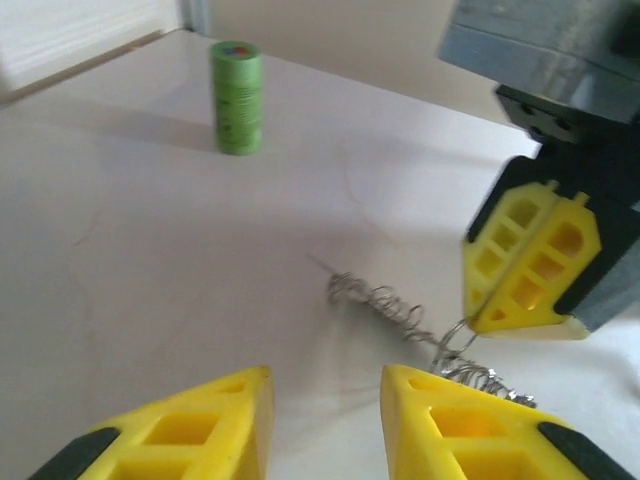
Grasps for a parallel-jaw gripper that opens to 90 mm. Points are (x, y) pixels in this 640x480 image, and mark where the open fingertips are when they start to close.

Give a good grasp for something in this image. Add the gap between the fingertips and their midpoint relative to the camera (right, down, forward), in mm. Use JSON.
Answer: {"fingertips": [[439, 316], [527, 415]], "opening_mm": 90, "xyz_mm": [119, 91, 292]}

